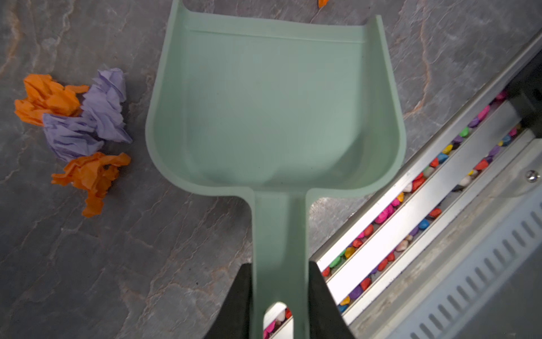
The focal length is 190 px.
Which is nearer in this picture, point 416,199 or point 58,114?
point 58,114

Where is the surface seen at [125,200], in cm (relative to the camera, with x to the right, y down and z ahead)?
(-11.4, 2.5, 14.6)

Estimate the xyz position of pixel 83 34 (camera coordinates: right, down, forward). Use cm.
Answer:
(-14.0, -8.9, 13.9)

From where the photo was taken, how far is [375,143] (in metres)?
0.12

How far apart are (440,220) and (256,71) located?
192 mm

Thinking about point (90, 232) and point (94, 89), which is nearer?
point (94, 89)

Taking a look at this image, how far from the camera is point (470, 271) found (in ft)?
0.54

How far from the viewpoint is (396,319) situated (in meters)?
0.16

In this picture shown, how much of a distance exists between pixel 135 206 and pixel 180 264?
2.14 inches

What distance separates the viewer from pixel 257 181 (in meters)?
0.12

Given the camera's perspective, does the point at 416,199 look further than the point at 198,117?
Yes

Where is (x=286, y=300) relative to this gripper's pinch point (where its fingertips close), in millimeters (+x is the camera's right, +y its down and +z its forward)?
(6, 3, -11)

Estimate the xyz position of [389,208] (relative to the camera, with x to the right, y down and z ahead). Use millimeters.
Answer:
(98, 33, 163)

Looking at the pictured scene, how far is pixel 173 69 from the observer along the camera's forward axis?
0.12 meters

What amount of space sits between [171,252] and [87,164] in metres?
0.08

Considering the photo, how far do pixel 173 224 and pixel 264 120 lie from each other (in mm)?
103

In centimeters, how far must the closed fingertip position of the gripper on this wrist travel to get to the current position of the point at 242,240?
6.4

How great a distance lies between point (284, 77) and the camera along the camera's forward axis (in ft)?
0.45

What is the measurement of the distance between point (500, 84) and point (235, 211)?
9.43 inches

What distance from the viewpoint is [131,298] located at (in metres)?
0.15

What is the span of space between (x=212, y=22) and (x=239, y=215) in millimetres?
134

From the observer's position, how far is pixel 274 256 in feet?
0.28

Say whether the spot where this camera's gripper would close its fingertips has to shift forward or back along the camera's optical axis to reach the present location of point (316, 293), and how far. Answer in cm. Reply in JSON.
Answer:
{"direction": "back", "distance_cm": 2.2}

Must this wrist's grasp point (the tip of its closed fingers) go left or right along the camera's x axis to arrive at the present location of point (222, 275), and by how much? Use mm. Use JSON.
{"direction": "left", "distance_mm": 41}

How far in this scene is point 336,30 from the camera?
14.1cm
